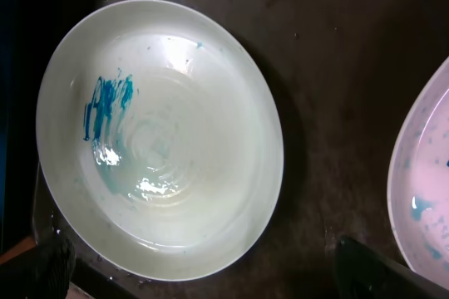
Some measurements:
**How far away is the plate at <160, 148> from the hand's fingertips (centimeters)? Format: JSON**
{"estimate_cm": 10.6}

